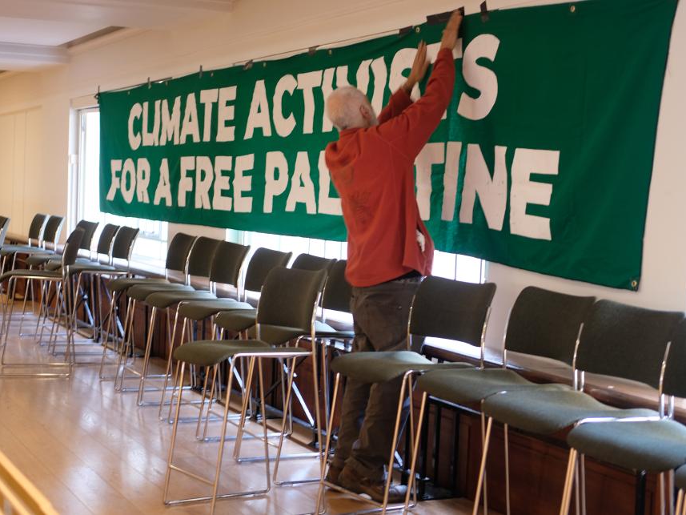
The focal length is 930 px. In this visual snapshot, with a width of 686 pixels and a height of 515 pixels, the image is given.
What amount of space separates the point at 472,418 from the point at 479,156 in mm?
1200

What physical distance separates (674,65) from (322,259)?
226cm

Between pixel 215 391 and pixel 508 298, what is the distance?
2.80m

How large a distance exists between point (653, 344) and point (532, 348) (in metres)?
0.61

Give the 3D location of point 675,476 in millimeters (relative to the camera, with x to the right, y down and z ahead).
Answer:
(856, 565, 2405)

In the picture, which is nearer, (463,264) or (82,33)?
(463,264)

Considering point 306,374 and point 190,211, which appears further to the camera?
point 190,211

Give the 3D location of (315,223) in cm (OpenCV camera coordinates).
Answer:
(-16, -20, 566)

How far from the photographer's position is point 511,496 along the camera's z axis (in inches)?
160

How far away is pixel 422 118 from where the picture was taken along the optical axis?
4125 mm

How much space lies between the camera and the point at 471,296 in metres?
3.97

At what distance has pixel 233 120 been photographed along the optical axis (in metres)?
6.68

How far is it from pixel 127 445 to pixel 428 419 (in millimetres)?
1648

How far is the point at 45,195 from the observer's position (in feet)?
36.1

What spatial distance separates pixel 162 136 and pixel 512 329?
15.4 feet

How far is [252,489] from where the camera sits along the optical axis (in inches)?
167

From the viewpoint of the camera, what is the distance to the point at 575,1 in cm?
385

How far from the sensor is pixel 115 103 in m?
8.68

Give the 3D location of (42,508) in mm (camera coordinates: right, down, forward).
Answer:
(-581, 486, 1804)

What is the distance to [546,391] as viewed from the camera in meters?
3.29

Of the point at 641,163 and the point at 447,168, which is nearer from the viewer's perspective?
the point at 641,163

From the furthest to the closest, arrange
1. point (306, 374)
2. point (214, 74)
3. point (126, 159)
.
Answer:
point (126, 159) > point (214, 74) > point (306, 374)

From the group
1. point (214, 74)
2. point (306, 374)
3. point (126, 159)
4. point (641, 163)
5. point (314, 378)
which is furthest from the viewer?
point (126, 159)
